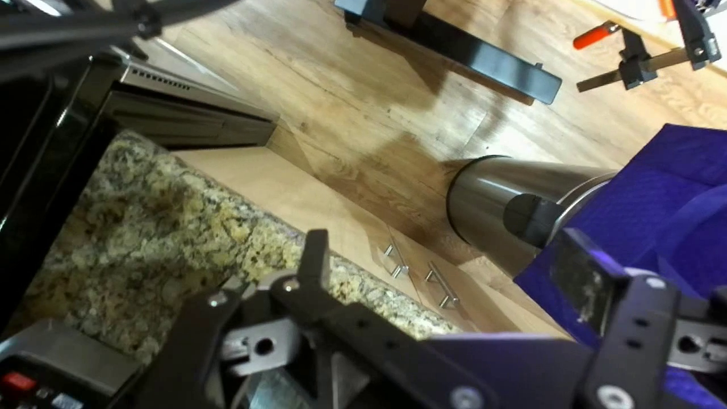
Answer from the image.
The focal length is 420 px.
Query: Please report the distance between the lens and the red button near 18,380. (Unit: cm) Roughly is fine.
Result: around 36 centimetres
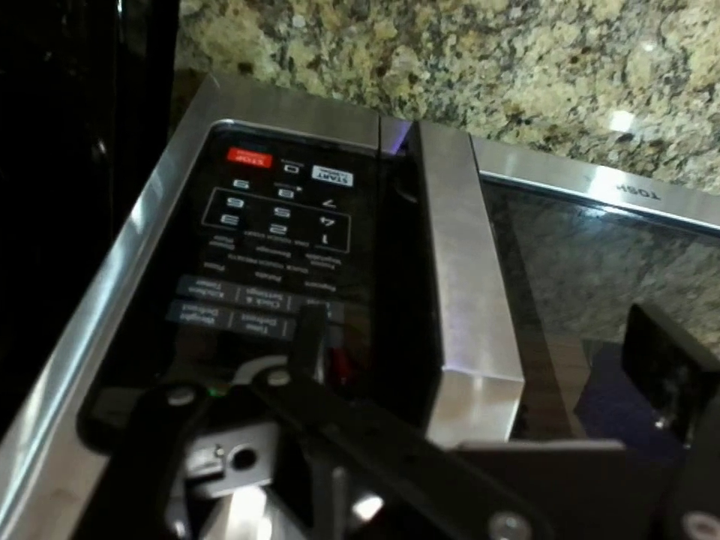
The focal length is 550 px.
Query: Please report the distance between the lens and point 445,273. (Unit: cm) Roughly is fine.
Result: around 18 centimetres
